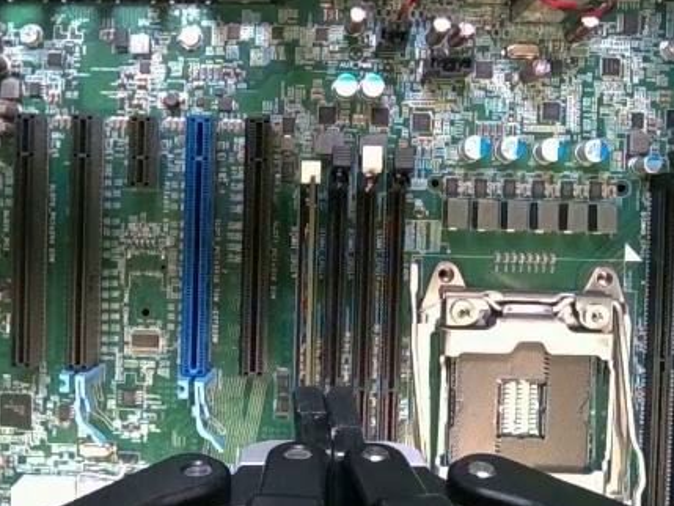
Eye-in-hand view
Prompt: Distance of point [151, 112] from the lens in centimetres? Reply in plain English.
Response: The photo places point [151, 112] at a depth of 21.6 centimetres.

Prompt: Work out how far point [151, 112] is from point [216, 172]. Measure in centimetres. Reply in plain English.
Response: distance from point [151, 112] to point [216, 172] is roughly 3.2 centimetres

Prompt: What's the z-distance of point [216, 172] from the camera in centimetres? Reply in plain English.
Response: Point [216, 172] has a depth from the camera of 21.8 centimetres.

